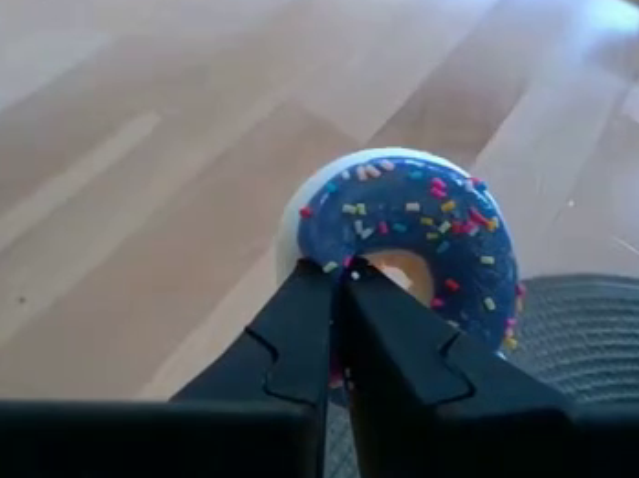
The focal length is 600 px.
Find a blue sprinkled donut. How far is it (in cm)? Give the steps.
Location: (411, 237)
Edge pixels: (291, 198), (519, 269)
Apparent size = sqrt((519 - 291)**2 + (269 - 198)**2) = 239 px
True size ~ 4.4 cm
Depth = focal length * true size / apparent size = 600 * 4.4 / 239 = 11.0 cm
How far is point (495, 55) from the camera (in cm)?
35.1
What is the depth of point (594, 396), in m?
0.224
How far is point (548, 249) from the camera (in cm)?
26.7
